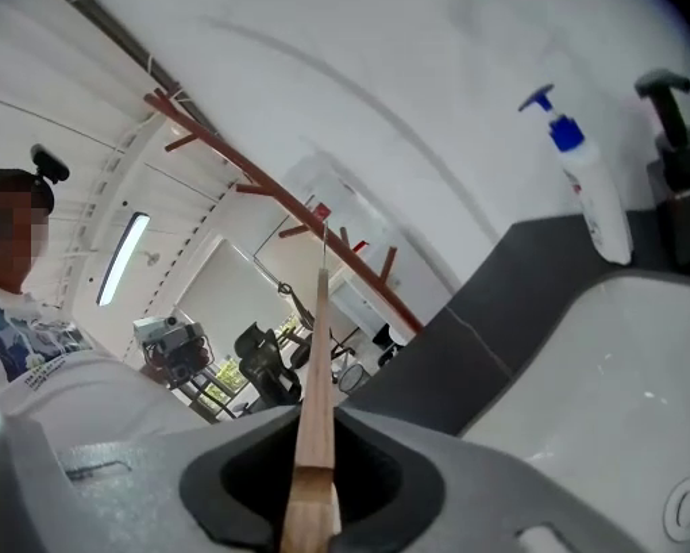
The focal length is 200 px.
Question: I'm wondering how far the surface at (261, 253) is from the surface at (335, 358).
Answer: 178.4 cm

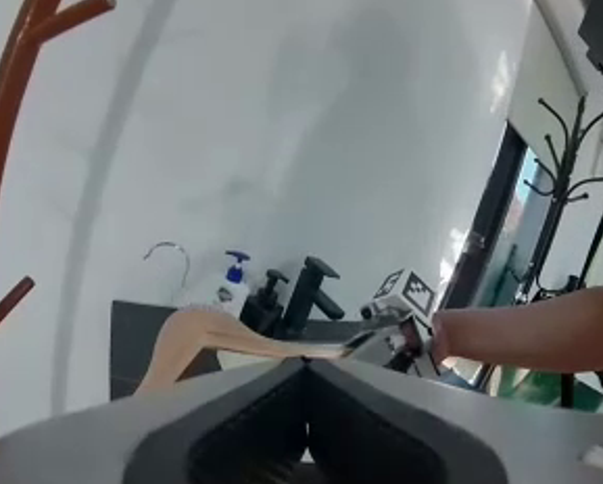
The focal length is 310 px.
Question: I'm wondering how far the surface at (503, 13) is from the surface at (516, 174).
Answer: 108.5 cm

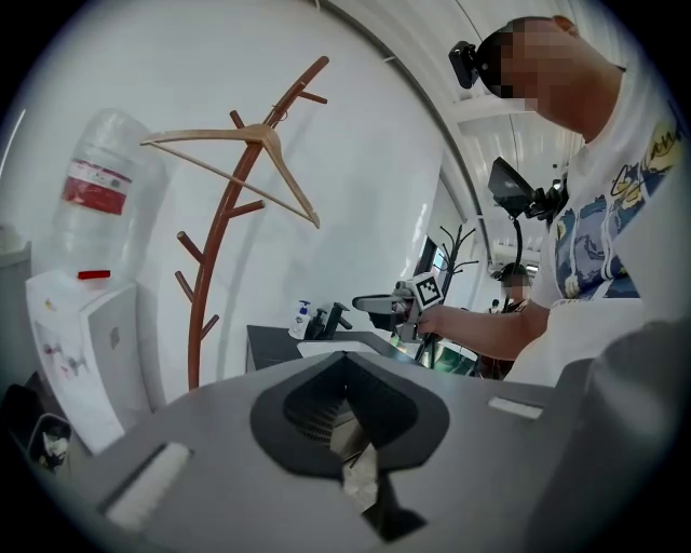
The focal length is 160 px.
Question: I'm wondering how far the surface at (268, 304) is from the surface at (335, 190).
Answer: 60.1 cm

